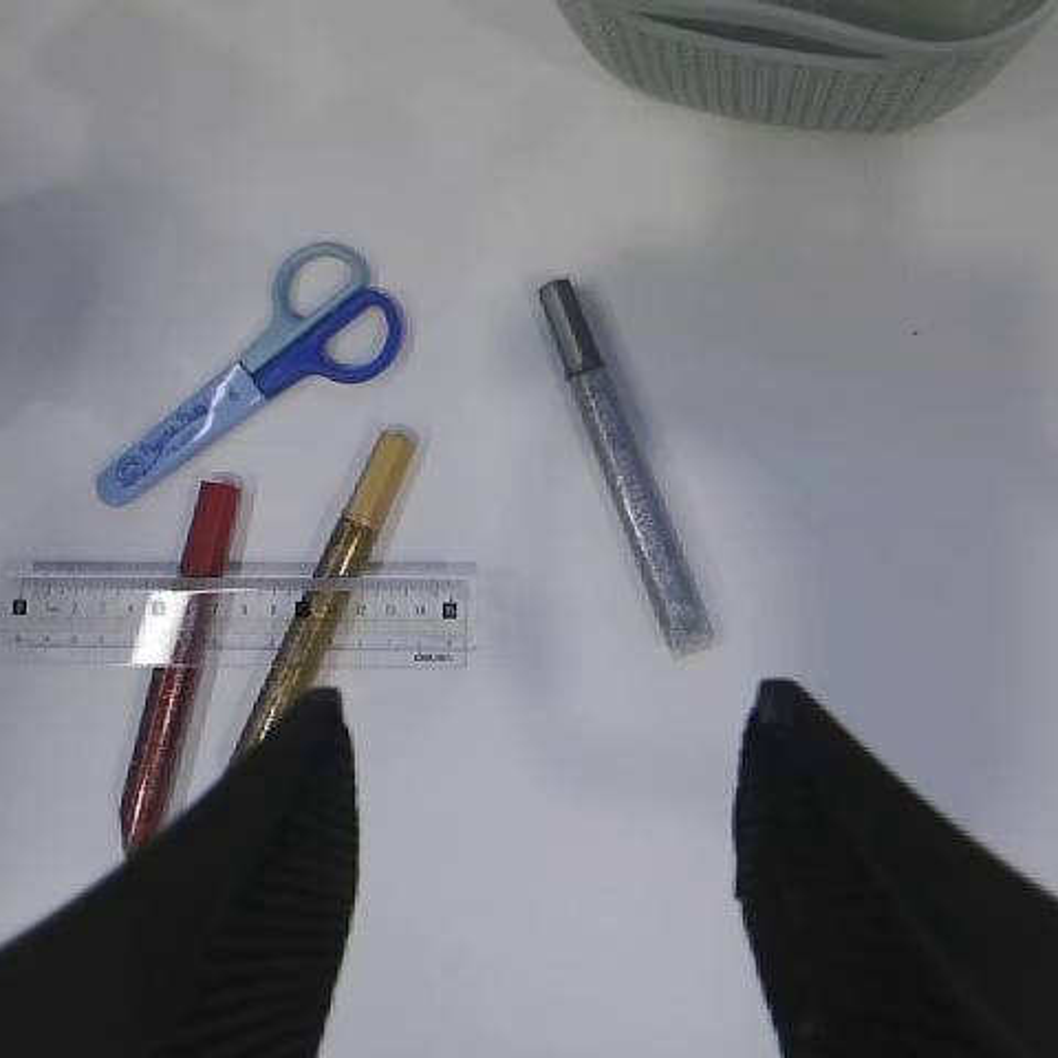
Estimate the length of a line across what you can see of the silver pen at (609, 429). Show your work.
Physical span: about 12.8 cm
Edges: (553, 283), (694, 649)
Span in pixels = sqrt((694 - 553)^2 + (649 - 283)^2) = 392 px
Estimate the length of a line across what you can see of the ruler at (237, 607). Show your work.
Physical span: about 3.3 cm
Edges: (237, 665), (238, 568)
Span in pixels = sqrt((238 - 237)^2 + (665 - 568)^2) = 97 px
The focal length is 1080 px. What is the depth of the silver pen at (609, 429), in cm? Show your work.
Depth = focal length * physical span / span in pixels = 1080 * 12.8 / 392 = 35.3 cm
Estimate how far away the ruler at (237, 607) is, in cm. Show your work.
Depth = focal length * physical span / span in pixels = 1080 * 3.3 / 97 = 36.7 cm
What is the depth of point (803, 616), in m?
0.348
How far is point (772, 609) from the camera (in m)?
0.350
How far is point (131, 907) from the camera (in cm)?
7.6
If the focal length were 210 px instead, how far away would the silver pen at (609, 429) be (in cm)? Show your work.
Depth = focal length * physical span / span in pixels = 210 * 12.8 / 392 = 6.9 cm
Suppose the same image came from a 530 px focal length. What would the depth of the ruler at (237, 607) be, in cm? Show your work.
Depth = focal length * physical span / span in pixels = 530 * 3.3 / 97 = 18.0 cm
